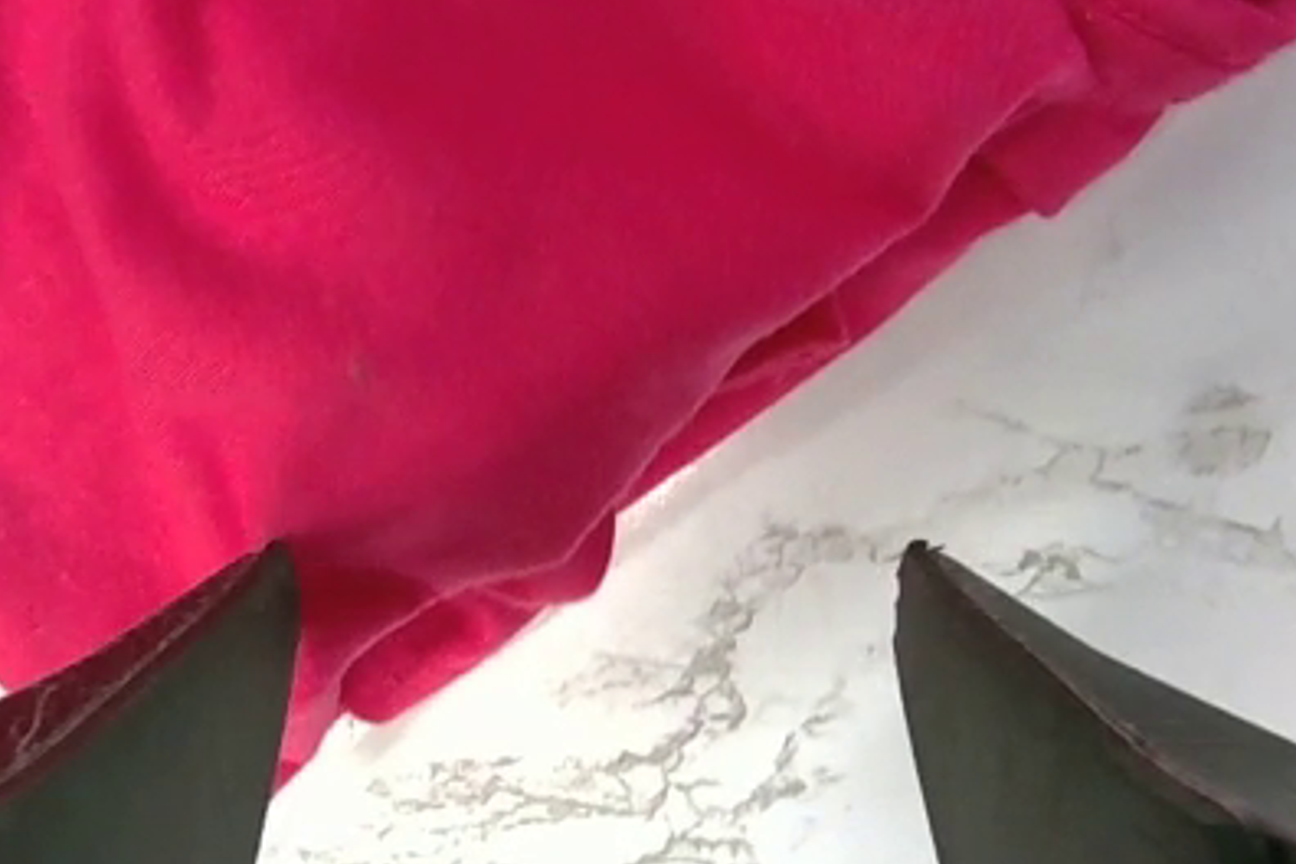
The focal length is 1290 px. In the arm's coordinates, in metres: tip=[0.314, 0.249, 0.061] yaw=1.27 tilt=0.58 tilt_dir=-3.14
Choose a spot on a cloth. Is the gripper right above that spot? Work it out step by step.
Cloth: at (204, 93)
Spot straight below the gripper: (609, 549)
Offset right in the picture ~ -0.042 m
Offset up in the picture ~ 0.056 m
Picture right, in the arm's axes = (cos(yaw), sin(yaw)) = (cos(1.27), sin(1.27)) = (0.296, 0.955)
Picture up, in the arm's axes = (-sin(yaw), cos(yaw)) = (-0.955, 0.296)
Move = offset right * picture right + offset up * picture up = -0.042 * (0.296, 0.955) + 0.056 * (-0.955, 0.296) = (-0.066, -0.024) m
Target = tip + move = (0.314, 0.249) + (-0.066, -0.024) = (0.248, 0.225) m
Length of the move = sqrt((-0.066)**2 + (-0.024)**2) = 0.070 m
Lined up (within 0.02 m)? 0.070 >= 0.02, so no
